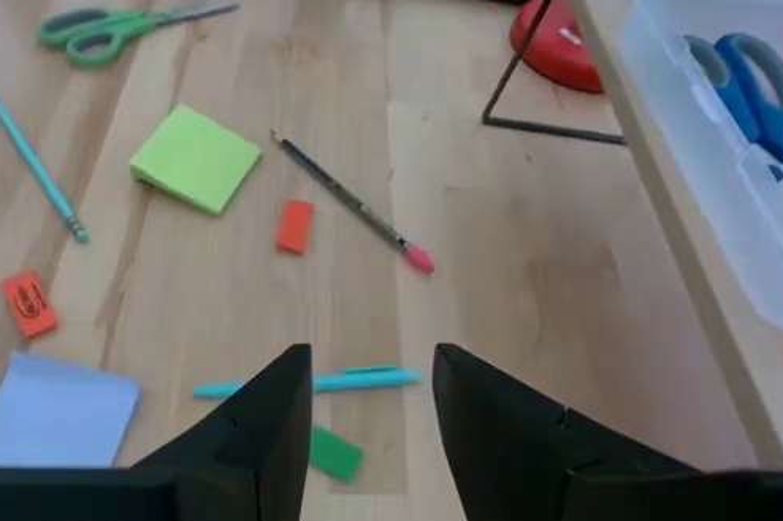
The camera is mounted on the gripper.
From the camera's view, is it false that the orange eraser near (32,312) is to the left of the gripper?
no
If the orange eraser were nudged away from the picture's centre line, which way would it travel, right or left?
left
